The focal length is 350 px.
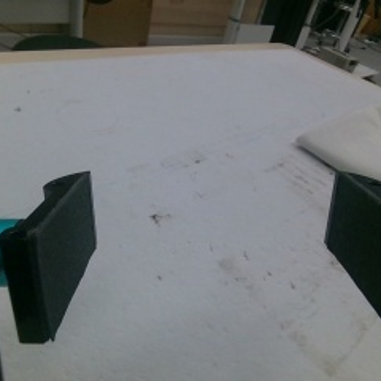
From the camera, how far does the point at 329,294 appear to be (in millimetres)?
195

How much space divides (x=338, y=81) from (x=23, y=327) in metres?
0.574

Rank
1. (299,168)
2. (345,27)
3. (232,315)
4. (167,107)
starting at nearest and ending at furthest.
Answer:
(232,315) → (299,168) → (167,107) → (345,27)

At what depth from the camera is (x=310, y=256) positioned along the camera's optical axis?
21.6cm

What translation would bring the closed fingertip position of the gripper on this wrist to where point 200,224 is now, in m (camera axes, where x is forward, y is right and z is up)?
(0.103, 0.000, -0.014)

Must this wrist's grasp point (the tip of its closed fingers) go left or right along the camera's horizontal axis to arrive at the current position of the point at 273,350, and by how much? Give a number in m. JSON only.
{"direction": "right", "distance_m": 0.032}

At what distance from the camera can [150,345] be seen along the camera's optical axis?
0.492 feet

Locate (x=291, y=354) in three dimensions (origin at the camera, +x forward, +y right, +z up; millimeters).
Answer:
(161, 47, -77)

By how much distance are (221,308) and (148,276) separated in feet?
0.132

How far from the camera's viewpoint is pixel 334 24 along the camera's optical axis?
308.0cm

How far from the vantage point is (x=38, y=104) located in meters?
0.287

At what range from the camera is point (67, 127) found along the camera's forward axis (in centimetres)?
26.9

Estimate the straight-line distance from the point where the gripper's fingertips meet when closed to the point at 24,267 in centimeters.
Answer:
6.1

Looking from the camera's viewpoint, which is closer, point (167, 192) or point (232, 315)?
point (232, 315)

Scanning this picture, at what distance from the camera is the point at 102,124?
284 mm

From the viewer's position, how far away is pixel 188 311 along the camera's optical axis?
0.547 ft

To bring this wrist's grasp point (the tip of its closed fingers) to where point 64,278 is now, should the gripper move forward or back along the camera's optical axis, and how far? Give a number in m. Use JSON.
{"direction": "back", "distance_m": 0.032}

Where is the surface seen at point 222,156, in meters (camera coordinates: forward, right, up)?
(0.287, 0.027, 0.028)

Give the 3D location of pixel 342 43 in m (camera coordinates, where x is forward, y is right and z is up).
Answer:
(2.844, 1.241, 1.204)

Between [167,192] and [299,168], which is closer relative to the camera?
[167,192]

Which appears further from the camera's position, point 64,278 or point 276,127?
point 276,127

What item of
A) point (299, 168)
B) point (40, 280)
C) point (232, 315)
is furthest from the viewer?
point (299, 168)

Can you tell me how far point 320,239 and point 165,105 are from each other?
192 millimetres

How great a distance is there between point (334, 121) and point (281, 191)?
15.0cm

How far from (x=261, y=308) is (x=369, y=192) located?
10.7 centimetres

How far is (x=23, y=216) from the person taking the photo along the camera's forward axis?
0.621 feet

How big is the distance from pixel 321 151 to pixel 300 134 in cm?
4.2
